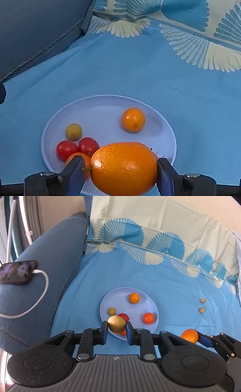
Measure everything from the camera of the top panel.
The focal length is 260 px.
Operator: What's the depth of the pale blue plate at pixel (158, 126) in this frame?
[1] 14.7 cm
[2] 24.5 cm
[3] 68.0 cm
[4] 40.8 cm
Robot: [4] 40.8 cm
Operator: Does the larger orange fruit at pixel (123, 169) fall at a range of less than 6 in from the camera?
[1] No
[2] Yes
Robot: [2] Yes
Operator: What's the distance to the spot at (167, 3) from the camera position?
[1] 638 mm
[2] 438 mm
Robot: [1] 638 mm
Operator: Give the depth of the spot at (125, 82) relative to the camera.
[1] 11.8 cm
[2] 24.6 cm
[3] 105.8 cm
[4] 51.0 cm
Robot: [4] 51.0 cm
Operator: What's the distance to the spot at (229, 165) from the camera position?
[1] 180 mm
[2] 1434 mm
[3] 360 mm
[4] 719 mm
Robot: [3] 360 mm
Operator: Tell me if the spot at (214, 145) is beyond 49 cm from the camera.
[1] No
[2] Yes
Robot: [1] No
